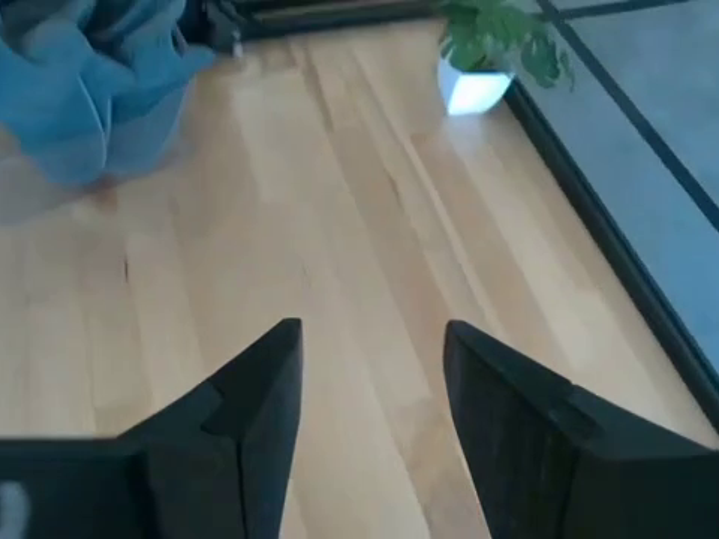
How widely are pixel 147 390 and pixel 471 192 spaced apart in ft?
1.27

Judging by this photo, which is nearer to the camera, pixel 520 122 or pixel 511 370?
pixel 511 370

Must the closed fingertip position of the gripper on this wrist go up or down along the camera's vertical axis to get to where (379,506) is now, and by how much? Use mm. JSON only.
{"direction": "down", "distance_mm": 171}

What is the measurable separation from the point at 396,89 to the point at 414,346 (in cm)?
33.7

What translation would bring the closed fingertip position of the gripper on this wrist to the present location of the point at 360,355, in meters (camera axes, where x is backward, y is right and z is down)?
(-0.336, -0.004, 0.060)

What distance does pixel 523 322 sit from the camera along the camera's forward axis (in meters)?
0.48

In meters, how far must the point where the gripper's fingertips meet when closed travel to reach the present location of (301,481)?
0.32

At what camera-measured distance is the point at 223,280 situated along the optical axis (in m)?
0.46

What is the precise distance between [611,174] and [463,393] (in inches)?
75.06

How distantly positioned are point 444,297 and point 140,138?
0.33 m

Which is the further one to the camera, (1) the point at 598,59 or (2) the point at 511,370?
(1) the point at 598,59

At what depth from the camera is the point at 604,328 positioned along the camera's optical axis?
1.610ft

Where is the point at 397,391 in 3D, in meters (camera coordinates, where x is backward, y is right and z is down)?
(-0.434, 0.033, 0.108)

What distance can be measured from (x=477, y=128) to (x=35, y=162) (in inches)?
18.63

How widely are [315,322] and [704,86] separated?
7.590ft

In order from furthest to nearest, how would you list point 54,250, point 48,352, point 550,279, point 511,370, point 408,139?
point 408,139 → point 550,279 → point 54,250 → point 48,352 → point 511,370

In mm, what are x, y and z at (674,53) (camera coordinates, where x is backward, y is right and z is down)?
(-2147, 1346, -927)

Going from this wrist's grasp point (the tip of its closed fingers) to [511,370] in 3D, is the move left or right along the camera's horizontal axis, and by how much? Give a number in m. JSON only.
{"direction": "right", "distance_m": 0.021}

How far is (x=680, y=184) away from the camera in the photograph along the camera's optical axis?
1.78 m

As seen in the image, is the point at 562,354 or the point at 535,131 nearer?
the point at 562,354

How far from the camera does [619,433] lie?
0.06m

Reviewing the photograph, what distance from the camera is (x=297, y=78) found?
0.60 meters

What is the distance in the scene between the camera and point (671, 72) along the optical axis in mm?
2078

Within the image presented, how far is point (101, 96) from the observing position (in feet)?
1.26

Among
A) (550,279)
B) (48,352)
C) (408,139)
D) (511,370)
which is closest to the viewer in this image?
(511,370)

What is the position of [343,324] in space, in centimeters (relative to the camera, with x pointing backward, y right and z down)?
(-45.8, -1.5, 5.1)

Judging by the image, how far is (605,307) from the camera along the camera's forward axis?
19.80 inches
